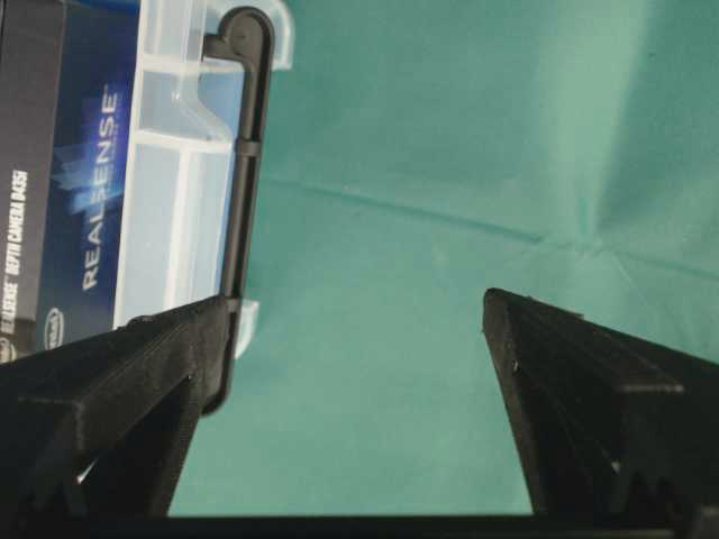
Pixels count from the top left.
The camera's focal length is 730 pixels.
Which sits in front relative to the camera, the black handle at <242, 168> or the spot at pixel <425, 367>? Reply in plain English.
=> The black handle at <242, 168> sits closer.
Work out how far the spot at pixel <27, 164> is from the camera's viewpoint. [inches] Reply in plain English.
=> The camera is 10.0 inches from the spot at pixel <27, 164>.
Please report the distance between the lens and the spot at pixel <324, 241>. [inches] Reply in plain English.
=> It's about 14.4 inches away.
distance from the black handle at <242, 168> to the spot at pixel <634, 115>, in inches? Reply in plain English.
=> My estimate is 7.4 inches.
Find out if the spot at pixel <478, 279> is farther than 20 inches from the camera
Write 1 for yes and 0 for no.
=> 0
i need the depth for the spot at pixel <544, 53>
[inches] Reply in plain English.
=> I'd estimate 13.1 inches.
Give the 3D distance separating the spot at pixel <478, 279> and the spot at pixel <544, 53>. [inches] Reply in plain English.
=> I'd say 4.3 inches.
